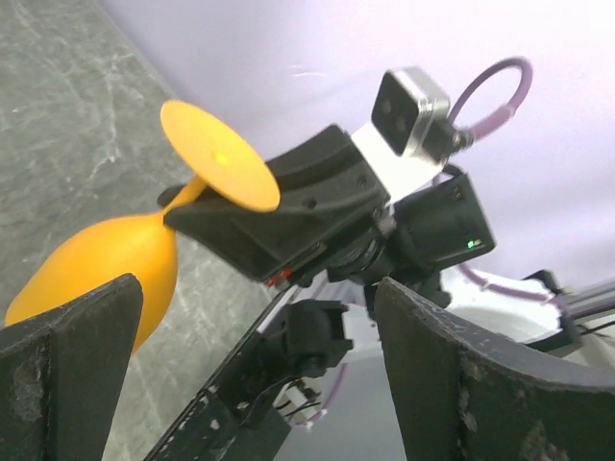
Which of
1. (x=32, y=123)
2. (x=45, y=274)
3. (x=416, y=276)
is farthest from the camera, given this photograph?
(x=32, y=123)

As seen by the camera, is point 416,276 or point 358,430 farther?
point 358,430

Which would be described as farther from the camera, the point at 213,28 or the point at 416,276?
the point at 213,28

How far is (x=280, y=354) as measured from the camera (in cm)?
53.2

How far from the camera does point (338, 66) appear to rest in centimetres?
64.2

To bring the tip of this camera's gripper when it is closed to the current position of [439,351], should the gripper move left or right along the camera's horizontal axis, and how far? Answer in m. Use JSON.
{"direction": "right", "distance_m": 0.047}

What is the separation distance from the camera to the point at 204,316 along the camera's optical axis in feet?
1.827

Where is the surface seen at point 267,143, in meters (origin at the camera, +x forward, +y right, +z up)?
(0.758, -0.074, 0.159)

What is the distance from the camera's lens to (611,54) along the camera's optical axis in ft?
1.683

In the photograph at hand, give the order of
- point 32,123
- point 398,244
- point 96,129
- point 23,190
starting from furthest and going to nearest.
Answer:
point 96,129, point 32,123, point 23,190, point 398,244

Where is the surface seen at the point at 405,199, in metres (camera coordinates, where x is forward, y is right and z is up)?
(0.330, 0.076, 0.024)

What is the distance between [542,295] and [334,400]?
0.331 meters

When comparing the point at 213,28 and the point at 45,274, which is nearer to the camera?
the point at 45,274

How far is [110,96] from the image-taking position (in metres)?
0.638

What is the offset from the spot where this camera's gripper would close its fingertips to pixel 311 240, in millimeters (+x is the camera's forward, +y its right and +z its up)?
(106, 21, 12)

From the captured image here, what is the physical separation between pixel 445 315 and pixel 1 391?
9.7 centimetres

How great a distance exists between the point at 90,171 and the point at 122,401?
307 mm

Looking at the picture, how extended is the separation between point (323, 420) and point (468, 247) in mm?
398

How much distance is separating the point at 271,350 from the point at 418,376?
0.463 meters

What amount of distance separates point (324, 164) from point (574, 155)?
0.470m

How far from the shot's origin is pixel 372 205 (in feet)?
0.810

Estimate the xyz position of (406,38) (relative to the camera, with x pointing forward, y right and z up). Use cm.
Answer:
(58.9, 13.7, 26.7)

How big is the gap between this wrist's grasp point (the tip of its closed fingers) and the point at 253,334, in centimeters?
46.8

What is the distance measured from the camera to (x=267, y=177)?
23.1 cm

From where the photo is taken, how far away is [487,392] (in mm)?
73

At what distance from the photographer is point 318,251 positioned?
265 mm

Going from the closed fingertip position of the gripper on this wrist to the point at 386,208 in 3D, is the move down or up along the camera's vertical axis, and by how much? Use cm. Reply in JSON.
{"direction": "up", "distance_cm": 3.1}
